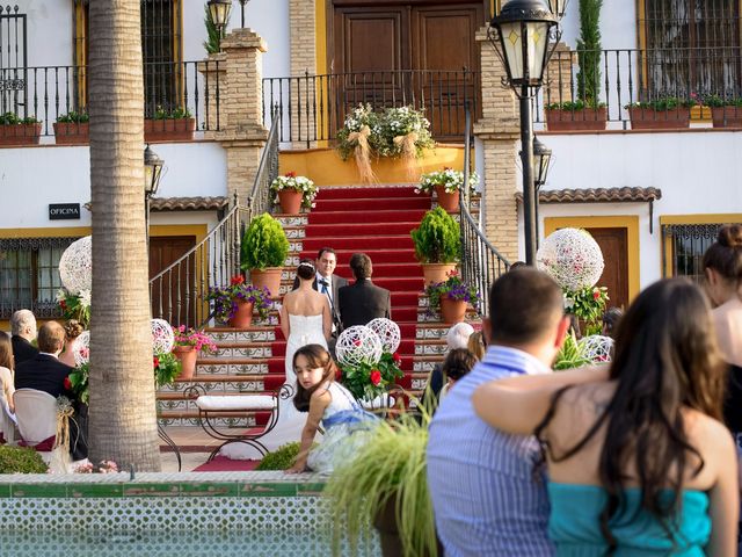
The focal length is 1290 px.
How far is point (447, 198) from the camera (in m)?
16.516
